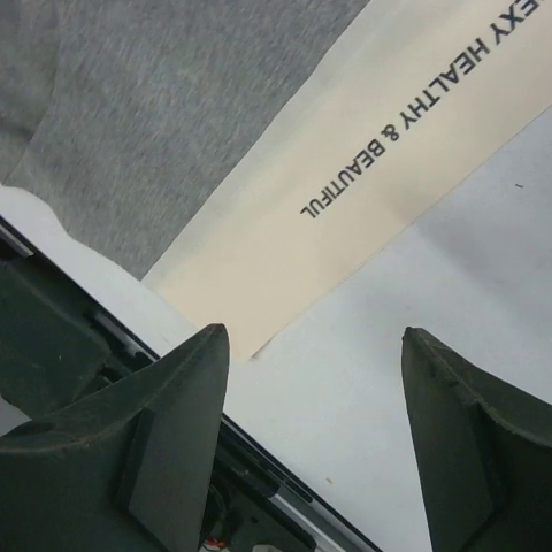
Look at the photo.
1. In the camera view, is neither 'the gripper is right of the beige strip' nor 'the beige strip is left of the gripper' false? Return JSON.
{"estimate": "no"}
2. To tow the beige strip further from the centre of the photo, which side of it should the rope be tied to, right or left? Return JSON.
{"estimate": "right"}
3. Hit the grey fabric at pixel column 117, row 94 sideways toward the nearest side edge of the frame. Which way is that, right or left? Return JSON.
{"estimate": "left"}
